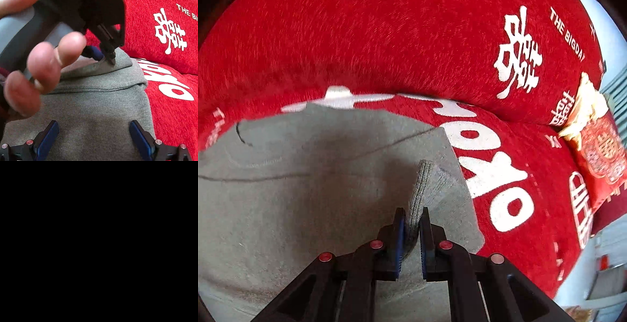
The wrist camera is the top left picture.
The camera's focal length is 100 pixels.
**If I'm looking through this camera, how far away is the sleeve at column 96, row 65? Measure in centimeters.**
17.1 cm, roughly.

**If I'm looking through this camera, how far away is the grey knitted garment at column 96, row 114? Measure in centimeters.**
12.2 cm, roughly.

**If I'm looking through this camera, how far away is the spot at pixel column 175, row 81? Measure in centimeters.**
22.9 cm, roughly.

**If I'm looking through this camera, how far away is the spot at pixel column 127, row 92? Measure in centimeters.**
15.7 cm, roughly.

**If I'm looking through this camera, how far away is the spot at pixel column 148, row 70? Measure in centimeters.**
27.3 cm, roughly.

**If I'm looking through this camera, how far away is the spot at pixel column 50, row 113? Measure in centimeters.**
12.0 cm, roughly.

